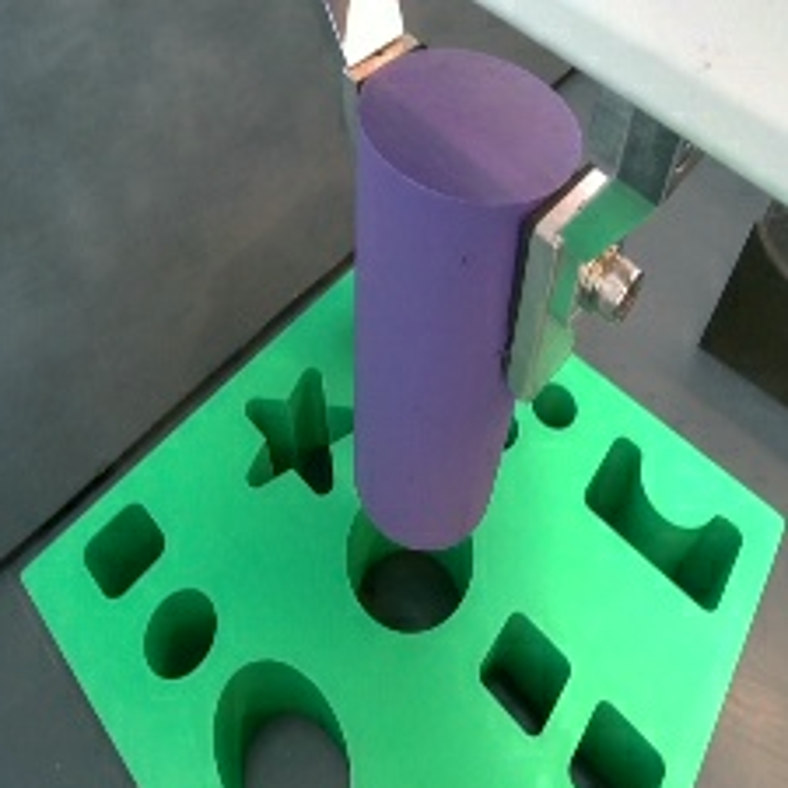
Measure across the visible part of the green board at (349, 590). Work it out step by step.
Physical span ~ 25.1 cm
Opposite edges: (104, 501), (713, 723)
Apparent span = sqrt((713 - 104)**2 + (723 - 501)**2) = 648 px
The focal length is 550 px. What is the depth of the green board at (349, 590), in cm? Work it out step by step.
Depth = focal length * physical span / apparent span = 550 * 25.1 / 648 = 21.3 cm
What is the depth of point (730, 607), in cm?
22.0
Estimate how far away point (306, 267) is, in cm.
36.4
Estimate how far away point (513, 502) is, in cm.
24.0
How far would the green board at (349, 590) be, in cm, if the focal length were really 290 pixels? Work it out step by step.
Depth = focal length * physical span / apparent span = 290 * 25.1 / 648 = 11.2 cm
